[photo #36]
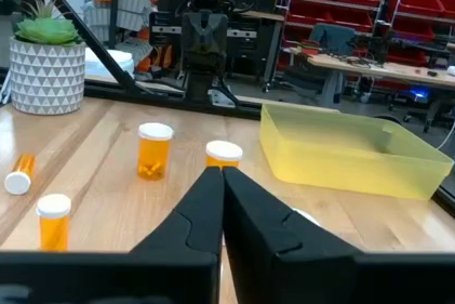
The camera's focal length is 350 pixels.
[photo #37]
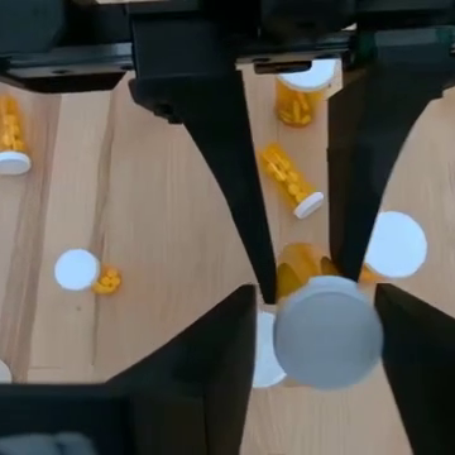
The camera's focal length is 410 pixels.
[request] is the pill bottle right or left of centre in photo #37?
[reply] Right
